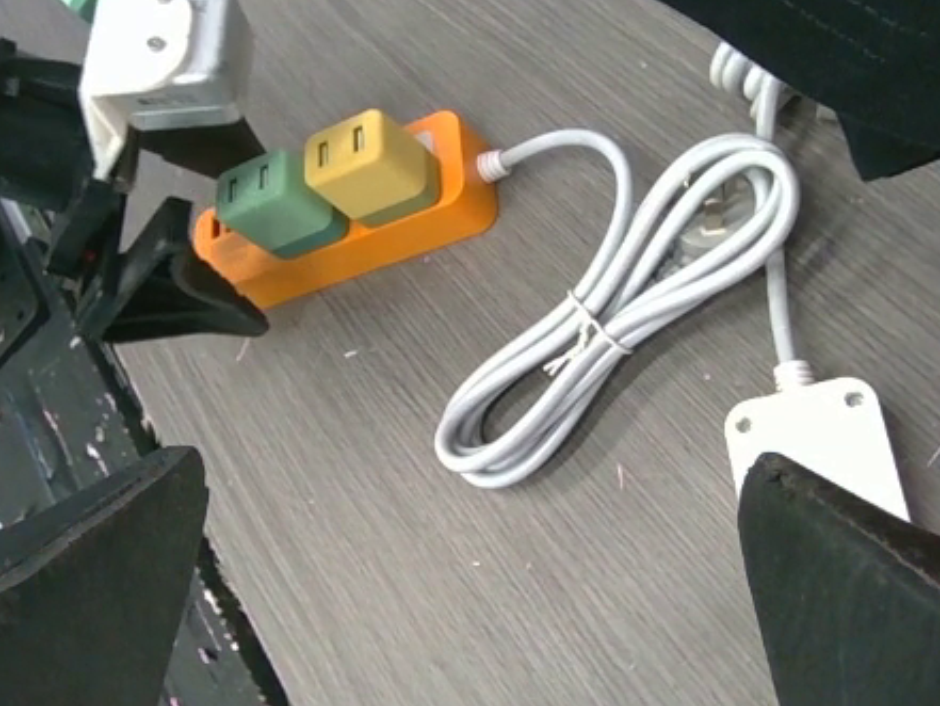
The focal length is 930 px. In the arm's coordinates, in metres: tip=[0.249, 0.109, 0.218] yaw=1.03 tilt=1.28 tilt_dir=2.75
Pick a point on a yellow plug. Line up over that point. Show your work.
Yellow plug: at (371, 167)
Where the gripper would land: (736, 601)
Offset right in the picture ≈ -0.113 m
Offset up in the picture ≈ 0.168 m
Picture right, in the arm's axes = (cos(yaw), sin(yaw)) = (cos(1.03), sin(1.03)) = (0.515, 0.857)
Picture up, in the arm's axes = (-sin(yaw), cos(yaw)) = (-0.857, 0.515)
Move = offset right × picture right + offset up × picture up = -0.113 × (0.515, 0.857) + 0.168 × (-0.857, 0.515) = (-0.202, -0.010) m
Goal = tip + move = (0.249, 0.109) + (-0.202, -0.010) = (0.047, 0.099) m
Distance to move = √((-0.202)² + (-0.010)²) = 0.202 m
Lined up before moving (within 0.02 m)? 0.202 ≥ 0.02, so no
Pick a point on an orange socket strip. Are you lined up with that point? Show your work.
Orange socket strip: at (271, 278)
Where the gripper would land: (736, 601)
Offset right in the picture ≈ -0.204 m
Offset up in the picture ≈ 0.162 m
Picture right, in the arm's axes = (cos(yaw), sin(yaw)) = (cos(1.03), sin(1.03)) = (0.515, 0.857)
Picture up, in the arm's axes = (-sin(yaw), cos(yaw)) = (-0.857, 0.515)
Move = offset right × picture right + offset up × picture up = -0.204 × (0.515, 0.857) + 0.162 × (-0.857, 0.515) = (-0.244, -0.091) m
Goal = tip + move = (0.249, 0.109) + (-0.244, -0.091) = (0.005, 0.018) m
Distance to move = √((-0.244)² + (-0.091)²) = 0.260 m
Lined up (within 0.02 m)? 0.260 ≥ 0.02, so no
